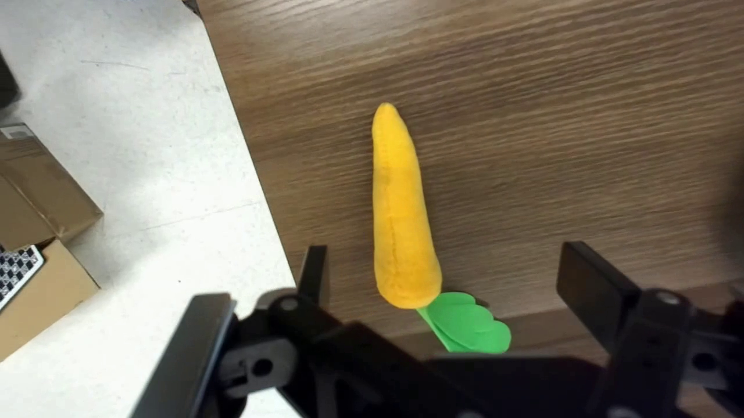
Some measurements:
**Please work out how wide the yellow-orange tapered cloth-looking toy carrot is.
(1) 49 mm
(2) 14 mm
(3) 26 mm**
(3) 26 mm

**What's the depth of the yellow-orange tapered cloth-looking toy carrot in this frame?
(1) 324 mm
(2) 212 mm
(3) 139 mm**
(2) 212 mm

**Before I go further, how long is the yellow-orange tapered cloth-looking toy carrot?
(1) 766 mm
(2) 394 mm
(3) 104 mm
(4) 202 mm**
(3) 104 mm

